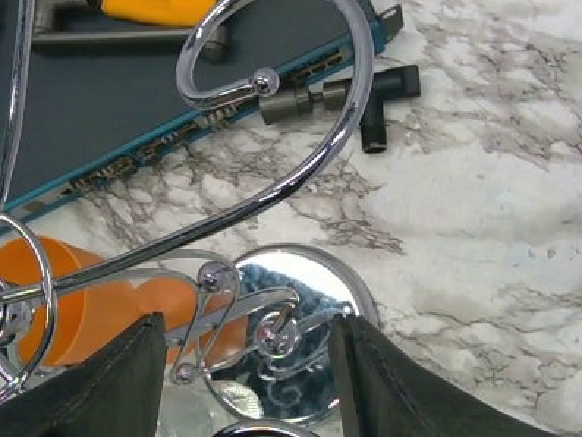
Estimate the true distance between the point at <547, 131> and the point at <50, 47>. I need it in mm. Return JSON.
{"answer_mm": 419}
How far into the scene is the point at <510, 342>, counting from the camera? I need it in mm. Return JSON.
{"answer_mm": 408}
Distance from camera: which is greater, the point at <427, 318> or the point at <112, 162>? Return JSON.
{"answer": "point at <112, 162>"}
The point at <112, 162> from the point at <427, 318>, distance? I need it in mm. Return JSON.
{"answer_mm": 291}
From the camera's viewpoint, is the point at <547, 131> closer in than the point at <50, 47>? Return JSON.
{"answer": true}
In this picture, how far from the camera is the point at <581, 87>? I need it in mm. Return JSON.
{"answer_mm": 436}
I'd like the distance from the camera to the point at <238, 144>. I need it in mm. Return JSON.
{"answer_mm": 503}
